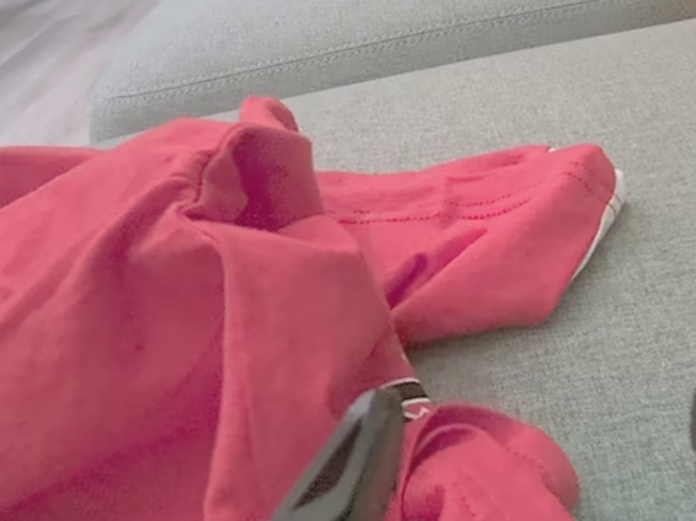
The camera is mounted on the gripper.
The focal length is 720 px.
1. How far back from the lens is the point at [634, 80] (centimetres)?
The camera is 32.5 cm from the point at [634, 80].
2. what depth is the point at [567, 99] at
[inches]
12.7 in, roughly.
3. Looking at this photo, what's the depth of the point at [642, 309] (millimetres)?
About 194 mm.
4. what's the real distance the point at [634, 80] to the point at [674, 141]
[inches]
About 2.8 in apart.
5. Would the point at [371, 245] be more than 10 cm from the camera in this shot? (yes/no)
yes
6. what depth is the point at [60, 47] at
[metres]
About 2.483 m from the camera.
